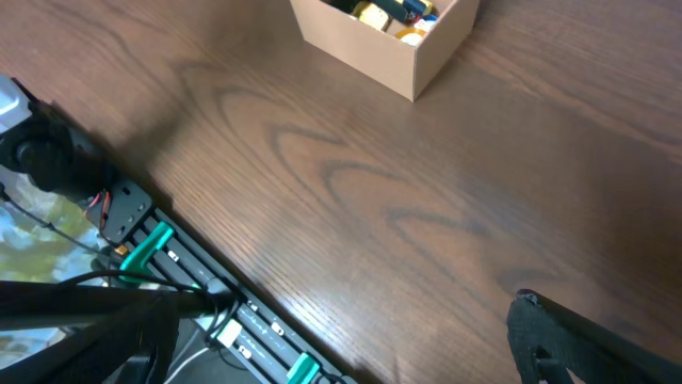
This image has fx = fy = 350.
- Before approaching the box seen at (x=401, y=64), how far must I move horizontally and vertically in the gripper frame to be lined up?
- right 2.7 inches; up 1.5 inches
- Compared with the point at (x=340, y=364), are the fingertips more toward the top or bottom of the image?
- top
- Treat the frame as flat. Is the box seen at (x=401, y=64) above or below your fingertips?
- above
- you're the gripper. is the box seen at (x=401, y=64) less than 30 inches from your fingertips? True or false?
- true
